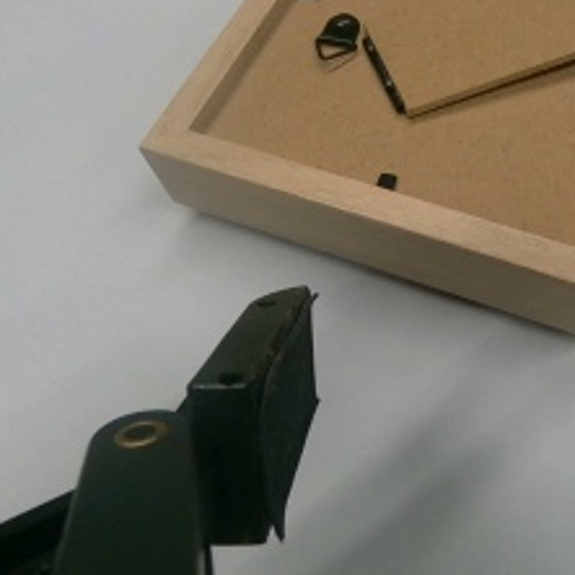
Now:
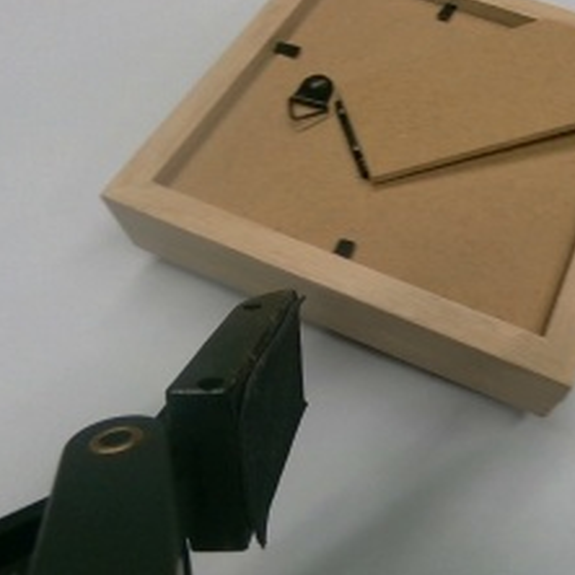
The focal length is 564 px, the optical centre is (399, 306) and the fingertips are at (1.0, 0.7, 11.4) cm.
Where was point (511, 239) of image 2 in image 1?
[554, 162]
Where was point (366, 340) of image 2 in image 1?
[408, 275]
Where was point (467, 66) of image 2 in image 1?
out of view
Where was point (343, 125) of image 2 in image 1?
[372, 62]
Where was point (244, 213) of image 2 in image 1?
[283, 154]
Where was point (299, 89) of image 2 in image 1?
[324, 29]
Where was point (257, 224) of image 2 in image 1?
[298, 163]
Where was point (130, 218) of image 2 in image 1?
[169, 170]
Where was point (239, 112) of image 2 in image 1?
[267, 57]
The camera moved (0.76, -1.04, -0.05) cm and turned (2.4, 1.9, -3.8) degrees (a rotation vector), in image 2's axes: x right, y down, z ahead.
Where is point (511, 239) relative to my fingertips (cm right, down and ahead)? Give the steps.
In image 1: (554, 162)
Lens distortion: small
With the camera's turn undone = (554, 162) rotated by (-2.4, -1.9, 3.8) degrees = (541, 198)
Shift in y = 198 - 239 = -41 px
Pixels from centre = 198 - 306 = -108 px
Depth = (focal length × move down - pixels from centre × move ahead) / shift = (564 × (-1.04) - (-108) × (-0.05)) / (-41) = (-586.56 - 5.4) / (-41) = -591.96 / (-41) = 14.4 cm
Right of the camera = (x - centre x) × depth / focal length = (511 - 399) × 14.4 / 564 = 2.9 cm
Down from the camera = (y - centre y) × depth / focal length = (239 - 306) × 14.4 / 564 = -1.7 cm
From the fingertips = (right, down, depth) - fingertips = (2.9, -1.7, 14.4) - (1.0, 0.7, 11.4) = (1.9, -2.4, 3.0) cm
Is that point where the fingertips would close? no
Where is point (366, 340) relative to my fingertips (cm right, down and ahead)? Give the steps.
In image 1: (408, 275)
Lens distortion: small
With the camera's turn undone = (408, 275) rotated by (-2.4, -1.9, 3.8) degrees = (391, 299)
Shift in y = 299 - 340 = -41 px
Pixels from centre = 299 - 306 = -7 px
Depth = (focal length × move down - pixels from centre × move ahead) / shift = (564 × (-1.04) - (-7) × (-0.05)) / (-41) = (-586.56 - 0.35) / (-41) = -586.91 / (-41) = 14.3 cm
Right of the camera = (x - centre x) × depth / focal length = (366 - 399) × 14.3 / 564 = -0.8 cm
Down from the camera = (y - centre y) × depth / focal length = (340 - 306) × 14.3 / 564 = 0.9 cm
From the fingertips = (right, down, depth) - fingertips = (-0.8, 0.9, 14.3) - (1.0, 0.7, 11.4) = (-1.8, 0.2, 2.9) cm
Is that point where the fingertips would close? no
